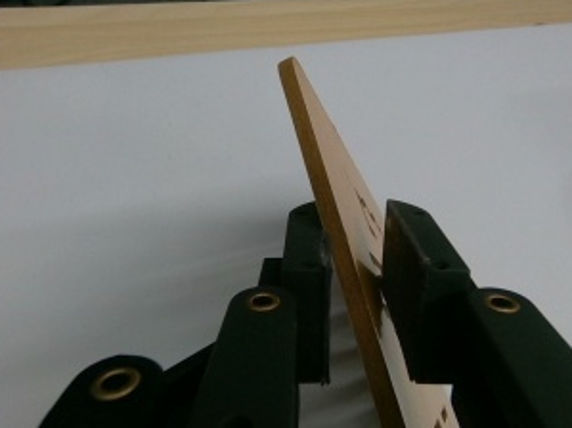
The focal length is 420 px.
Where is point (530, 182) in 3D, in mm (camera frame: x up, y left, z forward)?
(22, -171, 275)

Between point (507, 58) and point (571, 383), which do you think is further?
point (507, 58)

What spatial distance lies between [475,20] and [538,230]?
27.4 cm

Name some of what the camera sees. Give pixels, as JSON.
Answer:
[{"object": "board", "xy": [326, 159]}]

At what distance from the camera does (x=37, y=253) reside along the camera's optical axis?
198mm

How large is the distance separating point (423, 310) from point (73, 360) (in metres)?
0.16

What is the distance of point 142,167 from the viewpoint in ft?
0.76

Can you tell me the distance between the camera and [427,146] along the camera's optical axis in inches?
10.92

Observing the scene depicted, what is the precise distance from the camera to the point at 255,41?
13.24 inches

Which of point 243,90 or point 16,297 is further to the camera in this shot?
point 243,90

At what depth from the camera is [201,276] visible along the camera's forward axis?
0.20 meters

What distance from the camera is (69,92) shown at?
0.25 metres

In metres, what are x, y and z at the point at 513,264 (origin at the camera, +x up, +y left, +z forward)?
(-0.030, -0.136, 0.237)

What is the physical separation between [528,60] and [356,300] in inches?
14.93

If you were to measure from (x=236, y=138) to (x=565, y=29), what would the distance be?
1.261ft

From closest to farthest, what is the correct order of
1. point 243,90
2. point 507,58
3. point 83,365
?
point 83,365 → point 243,90 → point 507,58

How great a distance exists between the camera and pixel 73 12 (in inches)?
12.26

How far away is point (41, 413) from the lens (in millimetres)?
166
